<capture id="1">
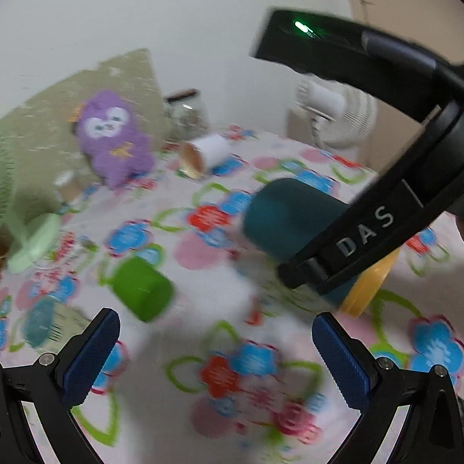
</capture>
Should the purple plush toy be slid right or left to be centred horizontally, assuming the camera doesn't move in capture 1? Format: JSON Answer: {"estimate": "right"}
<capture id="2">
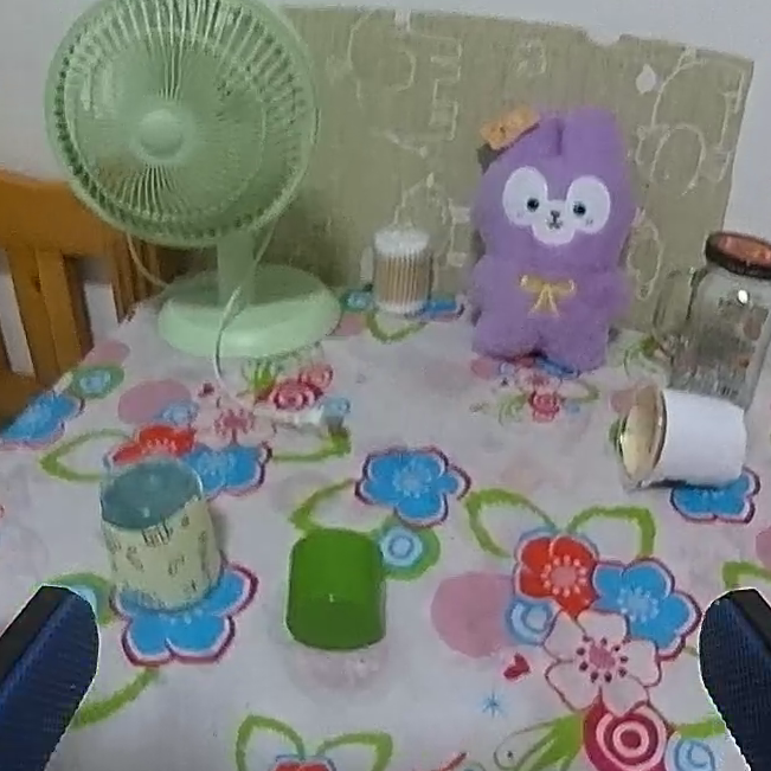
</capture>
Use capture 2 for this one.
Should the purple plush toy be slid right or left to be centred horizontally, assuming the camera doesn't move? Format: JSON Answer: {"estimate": "left"}
